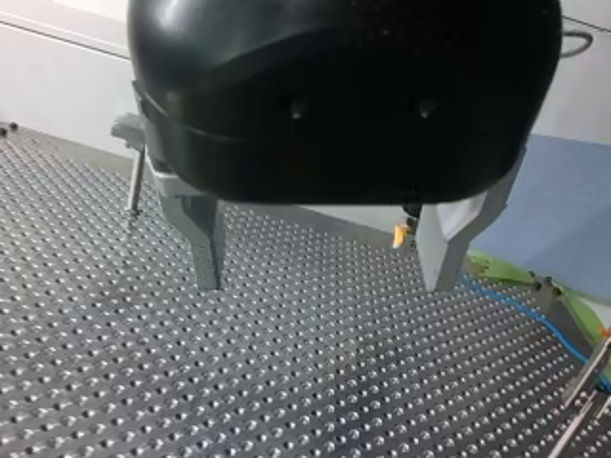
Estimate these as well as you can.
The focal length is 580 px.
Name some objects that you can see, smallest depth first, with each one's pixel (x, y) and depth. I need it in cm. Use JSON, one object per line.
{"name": "small yellow object", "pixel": [401, 229], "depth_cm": 61.0}
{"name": "metal post", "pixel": [132, 205], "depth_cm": 66.2}

